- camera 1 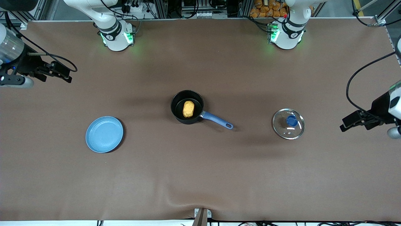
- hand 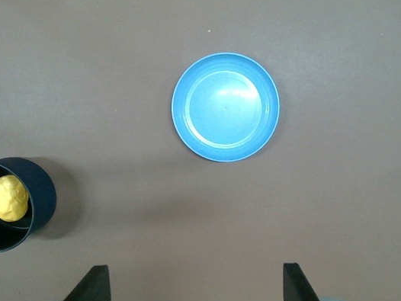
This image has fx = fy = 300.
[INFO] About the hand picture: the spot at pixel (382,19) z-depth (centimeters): 51.9
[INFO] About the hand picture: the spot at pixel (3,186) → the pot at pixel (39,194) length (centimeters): 8.3
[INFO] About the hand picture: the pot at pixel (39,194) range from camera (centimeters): 55.1
